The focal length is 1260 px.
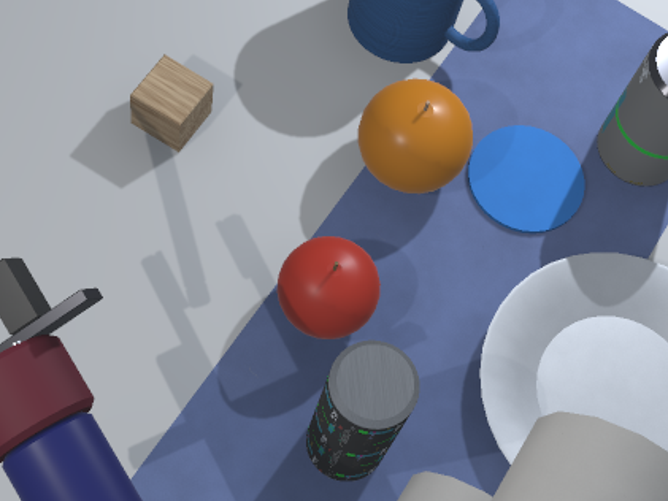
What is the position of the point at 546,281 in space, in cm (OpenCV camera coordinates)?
(15.1, 2.2, 89.2)

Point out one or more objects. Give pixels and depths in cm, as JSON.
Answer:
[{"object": "can", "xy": [362, 409], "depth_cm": 71.4}, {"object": "cube", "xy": [172, 103], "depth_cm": 88.3}, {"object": "coaster", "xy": [525, 179], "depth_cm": 93.7}]

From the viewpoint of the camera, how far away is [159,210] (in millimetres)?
895

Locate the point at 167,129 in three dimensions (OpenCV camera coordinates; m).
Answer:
(-0.118, -0.086, 0.894)

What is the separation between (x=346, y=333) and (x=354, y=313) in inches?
0.80

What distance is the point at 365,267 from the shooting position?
2.733 ft

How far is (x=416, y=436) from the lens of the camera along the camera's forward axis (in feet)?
2.793

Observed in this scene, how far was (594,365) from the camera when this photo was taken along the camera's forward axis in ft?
2.899

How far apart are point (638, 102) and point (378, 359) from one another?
11.47 inches

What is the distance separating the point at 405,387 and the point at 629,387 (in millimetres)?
229

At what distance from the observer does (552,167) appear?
3.099ft

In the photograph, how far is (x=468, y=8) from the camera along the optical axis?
3.277ft

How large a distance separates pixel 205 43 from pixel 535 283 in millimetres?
307

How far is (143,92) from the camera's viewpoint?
34.81 inches

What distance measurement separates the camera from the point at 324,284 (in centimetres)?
82.0
